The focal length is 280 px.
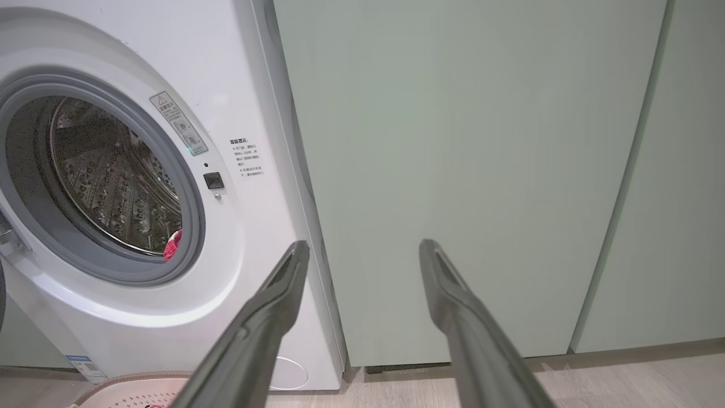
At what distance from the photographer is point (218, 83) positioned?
1.018 feet

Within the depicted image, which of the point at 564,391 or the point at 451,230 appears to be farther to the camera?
the point at 564,391

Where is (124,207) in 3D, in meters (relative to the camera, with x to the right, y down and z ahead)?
(-0.491, -0.043, 0.558)

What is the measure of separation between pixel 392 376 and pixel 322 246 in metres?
0.390

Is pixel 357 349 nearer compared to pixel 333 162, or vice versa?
pixel 333 162

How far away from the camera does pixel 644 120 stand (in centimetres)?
32.9

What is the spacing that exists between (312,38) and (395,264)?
318 mm

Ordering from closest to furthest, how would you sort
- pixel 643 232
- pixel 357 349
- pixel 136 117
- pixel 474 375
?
pixel 474 375, pixel 136 117, pixel 643 232, pixel 357 349

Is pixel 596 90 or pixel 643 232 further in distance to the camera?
pixel 643 232

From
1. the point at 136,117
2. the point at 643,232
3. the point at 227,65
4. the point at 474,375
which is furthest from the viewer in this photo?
the point at 643,232

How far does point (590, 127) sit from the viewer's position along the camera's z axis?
335 mm

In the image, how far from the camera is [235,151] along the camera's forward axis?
1.134 feet

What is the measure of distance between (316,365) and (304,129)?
1.455 ft

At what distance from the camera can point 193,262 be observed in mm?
466

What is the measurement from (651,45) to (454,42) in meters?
0.225

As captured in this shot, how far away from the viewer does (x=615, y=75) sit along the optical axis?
1.004 feet

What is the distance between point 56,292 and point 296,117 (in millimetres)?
581

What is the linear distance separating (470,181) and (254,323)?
0.355 metres

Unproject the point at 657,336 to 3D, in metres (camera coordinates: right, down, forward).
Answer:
(0.566, 0.209, 0.505)

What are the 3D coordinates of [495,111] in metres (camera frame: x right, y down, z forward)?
(0.159, -0.139, 0.329)

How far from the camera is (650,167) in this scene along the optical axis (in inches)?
14.01

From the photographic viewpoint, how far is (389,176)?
37.1 centimetres

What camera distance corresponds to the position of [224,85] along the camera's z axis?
31.1 cm
